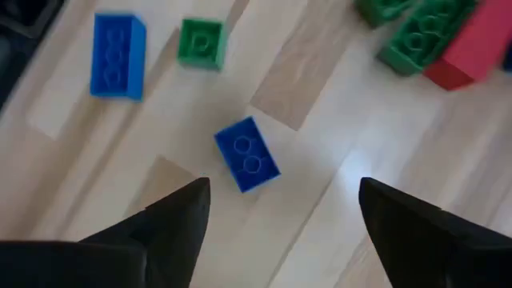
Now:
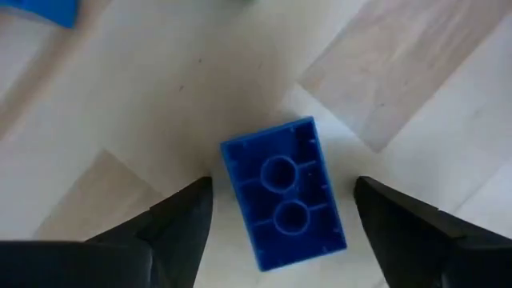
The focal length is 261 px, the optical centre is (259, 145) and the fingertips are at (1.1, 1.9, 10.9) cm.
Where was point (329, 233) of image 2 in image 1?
[272, 170]
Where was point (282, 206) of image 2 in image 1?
[246, 159]
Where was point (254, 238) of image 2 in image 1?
[236, 178]
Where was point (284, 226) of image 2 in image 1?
[249, 169]
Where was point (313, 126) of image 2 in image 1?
[252, 119]
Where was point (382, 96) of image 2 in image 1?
[293, 103]
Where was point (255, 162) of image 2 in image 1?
[231, 141]
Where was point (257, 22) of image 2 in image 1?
[225, 78]
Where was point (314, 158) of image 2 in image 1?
[257, 135]
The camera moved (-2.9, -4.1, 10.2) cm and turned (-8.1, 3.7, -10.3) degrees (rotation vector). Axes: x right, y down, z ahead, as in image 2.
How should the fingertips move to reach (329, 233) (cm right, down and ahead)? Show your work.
In image 1: (272, 170)
Lens distortion: small
Without the rotation = (272, 170) rotated by (8.1, -3.7, 10.3) degrees = (254, 134)
Parallax in y = 134 − 233 = -99 px
Pixels from centre = 134 − 145 = -11 px
Depth = (focal length × move down − pixels from centre × move ahead) / parallax = (261 × (-4.1) − (-11) × 10.2) / (-99) = (-1070.1 − (-112.2)) / (-99) = -957.9 / (-99) = 9.7 cm
Right of the camera = (x − centre x) × depth / focal length = (329 − 259) × 9.7 / 261 = 2.6 cm
Down from the camera = (y − centre y) × depth / focal length = (233 − 145) × 9.7 / 261 = 3.3 cm
Offset = (right, down, depth) − fingertips = (2.6, 3.3, 9.7) − (1.1, 1.9, 10.9) = (1.5, 1.4, -1.2) cm
Between the fingers? yes
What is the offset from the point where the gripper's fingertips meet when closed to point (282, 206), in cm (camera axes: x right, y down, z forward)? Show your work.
In image 1: (246, 159)
Lens distortion: small
Without the rotation = (246, 159) rotated by (8.1, -3.7, 10.3) degrees = (230, 118)
Parallax in y = 118 − 206 = -88 px
Pixels from centre = 118 − 145 = -27 px
Depth = (focal length × move down − pixels from centre × move ahead) / parallax = (261 × (-4.1) − (-27) × 10.2) / (-88) = (-1070.1 − (-275.4)) / (-88) = -794.7 / (-88) = 9.0 cm
Right of the camera = (x − centre x) × depth / focal length = (282 − 259) × 9.0 / 261 = 0.8 cm
Down from the camera = (y − centre y) × depth / focal length = (206 − 145) × 9.0 / 261 = 2.1 cm
Offset = (right, down, depth) − fingertips = (0.8, 2.1, 9.0) − (1.1, 1.9, 10.9) = (-0.3, 0.2, -1.9) cm
Between the fingers? yes
